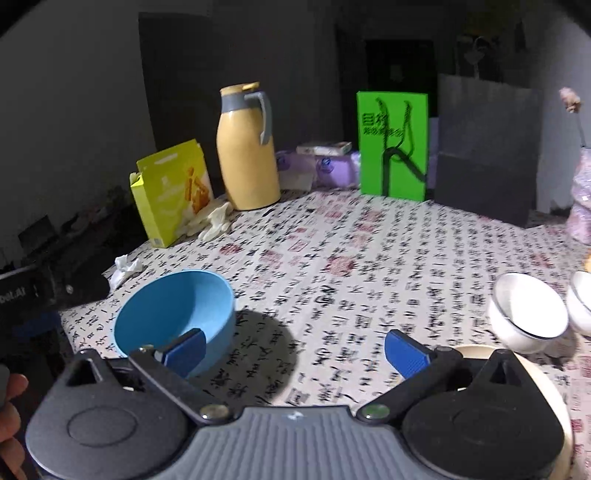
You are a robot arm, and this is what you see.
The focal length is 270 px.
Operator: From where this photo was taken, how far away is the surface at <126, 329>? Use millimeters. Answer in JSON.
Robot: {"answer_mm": 280}
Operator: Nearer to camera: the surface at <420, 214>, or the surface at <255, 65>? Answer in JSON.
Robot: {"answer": "surface at <420, 214>"}
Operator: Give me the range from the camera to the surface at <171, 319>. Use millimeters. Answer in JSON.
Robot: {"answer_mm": 346}
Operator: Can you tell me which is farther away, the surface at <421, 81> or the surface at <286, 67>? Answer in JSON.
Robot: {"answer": "surface at <421, 81>"}
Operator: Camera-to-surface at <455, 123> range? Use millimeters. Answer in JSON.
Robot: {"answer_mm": 493}
